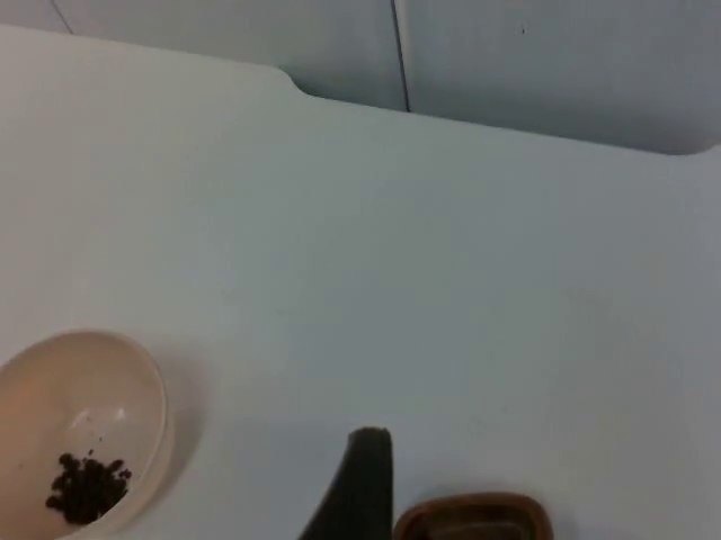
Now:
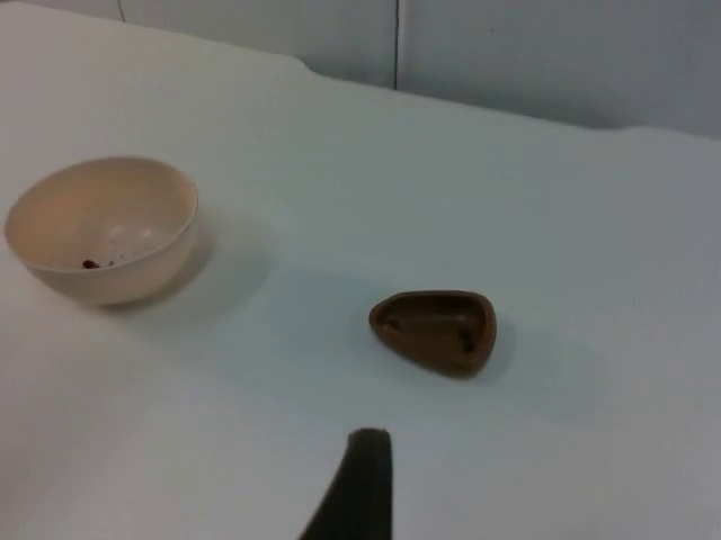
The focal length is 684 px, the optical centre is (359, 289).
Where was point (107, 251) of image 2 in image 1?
[83, 437]
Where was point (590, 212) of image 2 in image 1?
[668, 312]
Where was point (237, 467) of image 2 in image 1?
out of view
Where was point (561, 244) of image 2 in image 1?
[631, 374]
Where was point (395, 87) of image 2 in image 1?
[407, 106]
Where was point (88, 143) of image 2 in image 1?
[52, 255]
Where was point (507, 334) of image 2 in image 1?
out of view
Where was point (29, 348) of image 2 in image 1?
out of view
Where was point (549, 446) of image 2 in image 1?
out of view
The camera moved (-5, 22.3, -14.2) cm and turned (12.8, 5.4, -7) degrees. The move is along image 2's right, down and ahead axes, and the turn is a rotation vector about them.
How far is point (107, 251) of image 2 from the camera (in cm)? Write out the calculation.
Match in image 1: (83, 437)
Lens distortion: small
With the camera's turn undone = (83, 437) rotated by (-12.8, -5.4, 7) degrees = (-48, 575)
Shift in y = 575 - 251 = 324 px
Pixels from centre = 575 - 289 = 286 px
Depth = (focal length × move down - pixels from centre × move ahead) / shift = (684 × 22.3 - 286 × (-14.2)) / 324 = (15253.2 - (-4061.2)) / 324 = 19314.4 / 324 = 59.6 cm
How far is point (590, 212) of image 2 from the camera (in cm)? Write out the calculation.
Match in image 1: (668, 312)
Lens distortion: small
With the camera's turn undone = (668, 312) rotated by (-12.8, -5.4, 7) degrees = (589, 499)
Shift in y = 499 - 212 = 287 px
Pixels from centre = 499 - 289 = 210 px
Depth = (focal length × move down - pixels from centre × move ahead) / shift = (684 × 22.3 - 210 × (-14.2)) / 287 = (15253.2 - (-2982)) / 287 = 18235.2 / 287 = 63.5 cm
